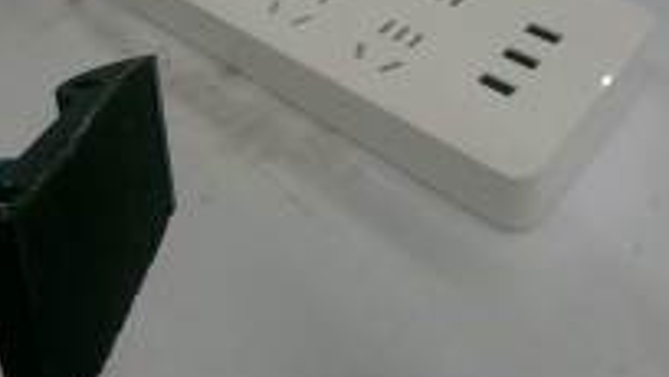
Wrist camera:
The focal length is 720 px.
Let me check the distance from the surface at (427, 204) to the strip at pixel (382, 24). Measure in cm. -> approx. 6.5 cm
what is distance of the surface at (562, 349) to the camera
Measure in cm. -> approx. 20.1 cm
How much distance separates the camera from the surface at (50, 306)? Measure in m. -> approx. 0.081 m
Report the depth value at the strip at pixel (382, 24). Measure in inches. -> approx. 9.7 in
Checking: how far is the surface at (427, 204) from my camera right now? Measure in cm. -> approx. 23.5 cm
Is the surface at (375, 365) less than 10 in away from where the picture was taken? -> yes
